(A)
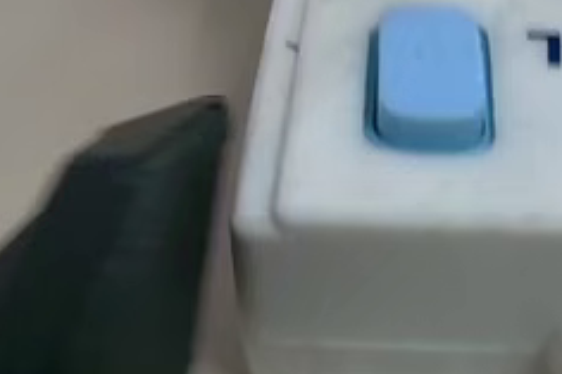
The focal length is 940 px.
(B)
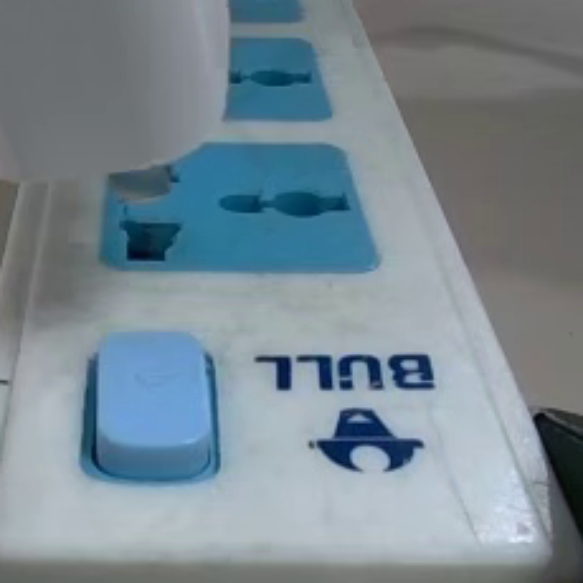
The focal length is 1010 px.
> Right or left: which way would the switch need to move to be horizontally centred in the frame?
right
